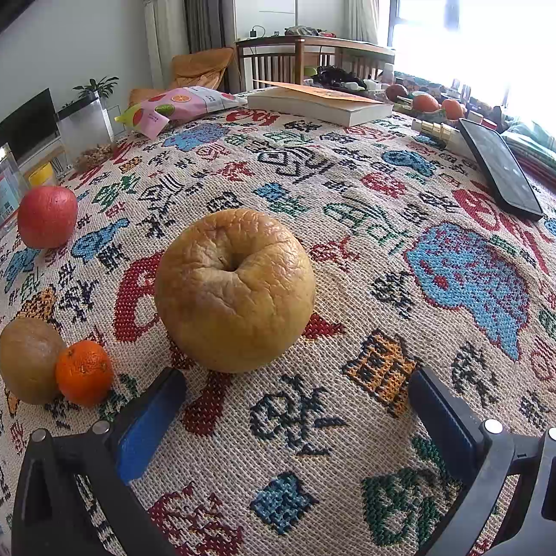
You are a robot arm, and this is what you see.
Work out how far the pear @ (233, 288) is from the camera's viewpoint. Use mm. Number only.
79
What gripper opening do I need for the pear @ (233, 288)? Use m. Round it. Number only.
0.06
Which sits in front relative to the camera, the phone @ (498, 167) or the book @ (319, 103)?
phone
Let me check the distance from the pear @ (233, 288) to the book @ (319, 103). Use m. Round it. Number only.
0.34
